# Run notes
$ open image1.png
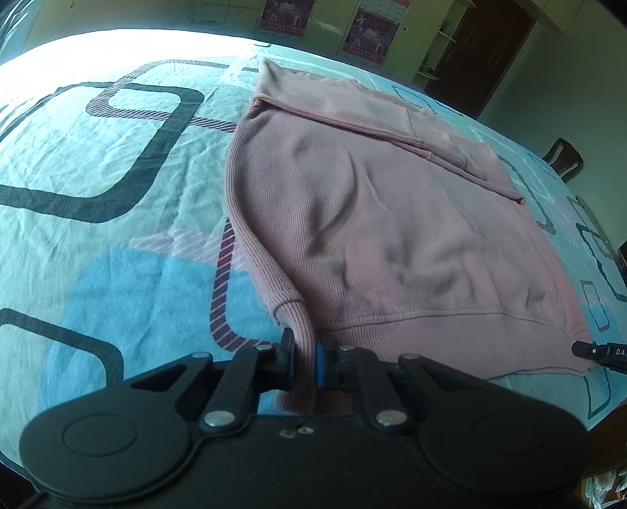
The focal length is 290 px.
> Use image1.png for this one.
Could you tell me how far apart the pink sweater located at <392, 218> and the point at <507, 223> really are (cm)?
Around 23.3 cm.
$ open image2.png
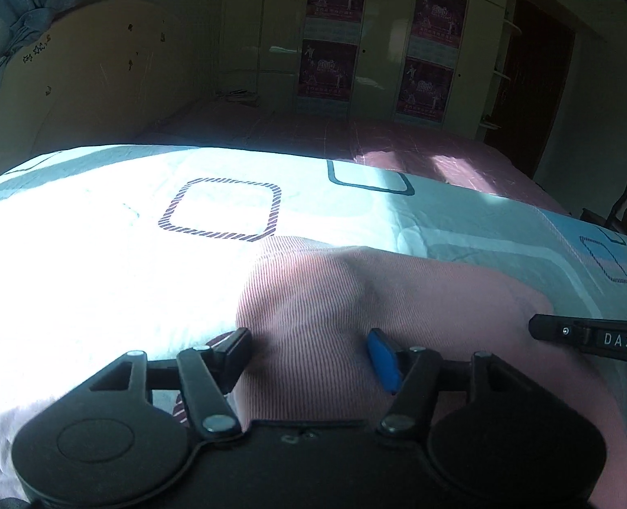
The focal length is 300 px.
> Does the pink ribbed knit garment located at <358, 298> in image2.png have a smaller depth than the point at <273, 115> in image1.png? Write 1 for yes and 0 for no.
1
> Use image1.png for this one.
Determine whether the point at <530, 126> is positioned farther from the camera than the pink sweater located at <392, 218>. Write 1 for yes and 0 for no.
1
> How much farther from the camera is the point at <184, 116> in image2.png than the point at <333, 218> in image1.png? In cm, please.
107.9 cm.
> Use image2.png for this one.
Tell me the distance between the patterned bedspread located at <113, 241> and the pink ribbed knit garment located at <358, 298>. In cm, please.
Around 21.1 cm.
